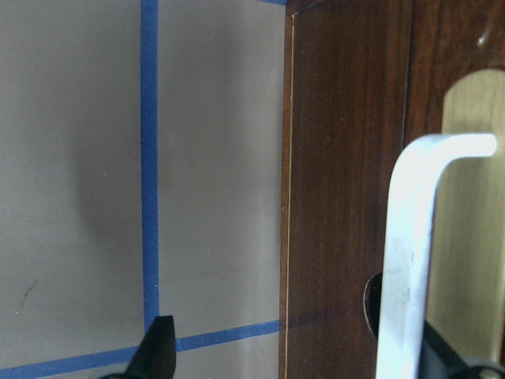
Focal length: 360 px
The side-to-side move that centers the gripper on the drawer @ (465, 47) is 6 cm right.
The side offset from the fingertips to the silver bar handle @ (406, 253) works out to 4 cm right.
